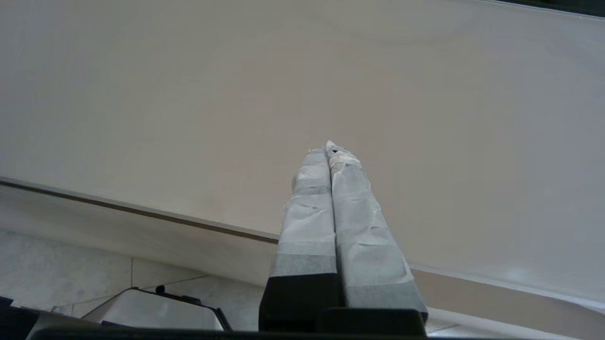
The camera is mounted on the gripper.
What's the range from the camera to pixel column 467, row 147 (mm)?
229 millimetres
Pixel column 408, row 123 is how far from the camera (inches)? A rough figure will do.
9 inches
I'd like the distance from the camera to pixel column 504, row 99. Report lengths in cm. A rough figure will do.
25 centimetres
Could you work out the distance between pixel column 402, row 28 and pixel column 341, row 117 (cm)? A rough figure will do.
11 centimetres
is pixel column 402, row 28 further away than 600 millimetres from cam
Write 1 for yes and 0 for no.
0
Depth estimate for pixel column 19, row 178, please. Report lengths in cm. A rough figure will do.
21 centimetres
